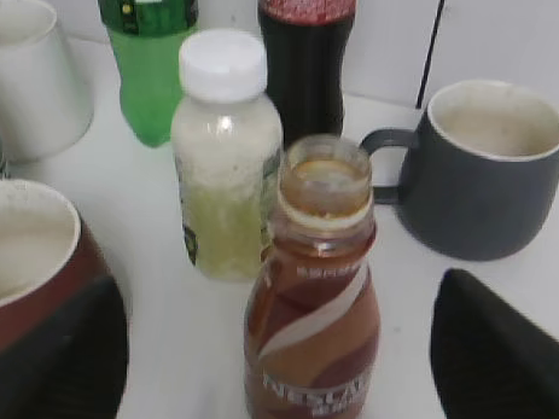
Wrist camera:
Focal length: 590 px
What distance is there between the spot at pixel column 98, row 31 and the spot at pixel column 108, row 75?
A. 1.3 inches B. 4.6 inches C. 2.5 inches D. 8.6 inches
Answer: C
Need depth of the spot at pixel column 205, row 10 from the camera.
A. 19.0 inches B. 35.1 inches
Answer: A
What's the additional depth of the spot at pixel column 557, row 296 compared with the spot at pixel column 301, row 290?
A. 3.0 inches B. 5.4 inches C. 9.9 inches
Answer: B
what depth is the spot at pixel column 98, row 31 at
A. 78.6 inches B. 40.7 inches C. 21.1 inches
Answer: C
